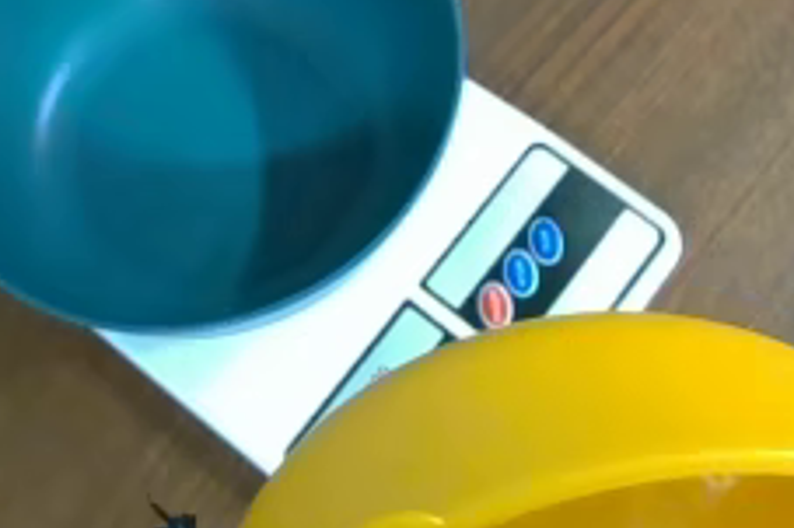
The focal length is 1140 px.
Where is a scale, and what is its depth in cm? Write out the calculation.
Location: (526, 239)
Endpoints: (216, 429), (595, 166)
Size in the image = √((595 − 216)² + (429 − 166)²) = 461 px
Physical size ≈ 15.8 cm
Distance from the camera = focal length × physical size ÷ size in the image = 1140 × 15.8 ÷ 461 = 39.1 cm
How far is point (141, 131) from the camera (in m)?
0.399
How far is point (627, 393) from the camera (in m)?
0.079
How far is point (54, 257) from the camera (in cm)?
37.1
